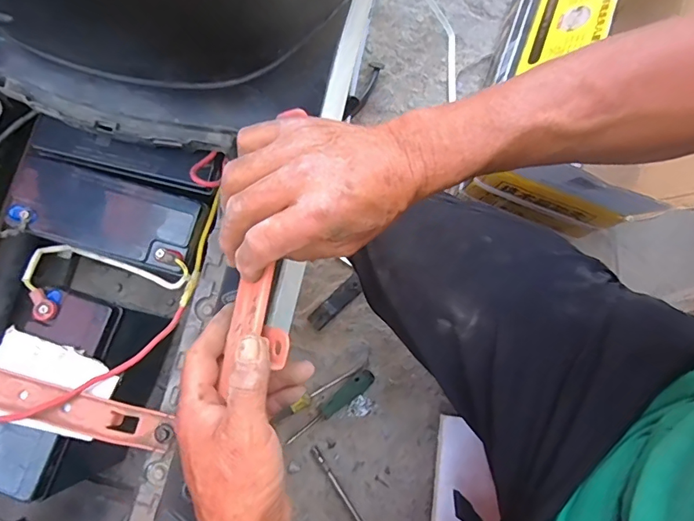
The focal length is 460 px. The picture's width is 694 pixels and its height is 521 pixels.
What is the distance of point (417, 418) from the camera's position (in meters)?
0.73

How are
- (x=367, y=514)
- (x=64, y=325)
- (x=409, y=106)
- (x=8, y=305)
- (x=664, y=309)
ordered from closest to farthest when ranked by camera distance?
(x=64, y=325) < (x=664, y=309) < (x=8, y=305) < (x=367, y=514) < (x=409, y=106)

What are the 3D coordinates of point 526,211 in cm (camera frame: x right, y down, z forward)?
(25.0, -6.9, 65.4)

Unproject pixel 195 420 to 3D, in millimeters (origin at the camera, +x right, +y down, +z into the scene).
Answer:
(-94, 99, 282)

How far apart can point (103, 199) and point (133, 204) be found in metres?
0.03

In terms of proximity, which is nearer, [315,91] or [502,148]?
[502,148]

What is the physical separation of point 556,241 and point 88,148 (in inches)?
18.65

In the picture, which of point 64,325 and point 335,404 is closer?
point 64,325

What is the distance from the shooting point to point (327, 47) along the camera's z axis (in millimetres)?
435

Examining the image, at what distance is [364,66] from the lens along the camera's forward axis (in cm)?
82.5

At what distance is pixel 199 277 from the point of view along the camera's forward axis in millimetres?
429

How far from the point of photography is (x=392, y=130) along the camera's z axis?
0.31 meters

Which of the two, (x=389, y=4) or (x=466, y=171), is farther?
(x=389, y=4)

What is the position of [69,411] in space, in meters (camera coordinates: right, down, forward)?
(-0.238, 0.129, 0.386)

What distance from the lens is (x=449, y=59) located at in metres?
0.85

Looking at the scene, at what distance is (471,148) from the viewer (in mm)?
293

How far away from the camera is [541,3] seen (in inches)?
24.74

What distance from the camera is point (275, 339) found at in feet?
1.02

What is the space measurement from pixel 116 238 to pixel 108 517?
339 mm

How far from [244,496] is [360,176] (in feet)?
0.65

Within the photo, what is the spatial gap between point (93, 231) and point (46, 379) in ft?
0.45

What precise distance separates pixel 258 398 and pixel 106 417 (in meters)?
0.20

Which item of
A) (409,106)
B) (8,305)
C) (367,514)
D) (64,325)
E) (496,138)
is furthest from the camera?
(409,106)
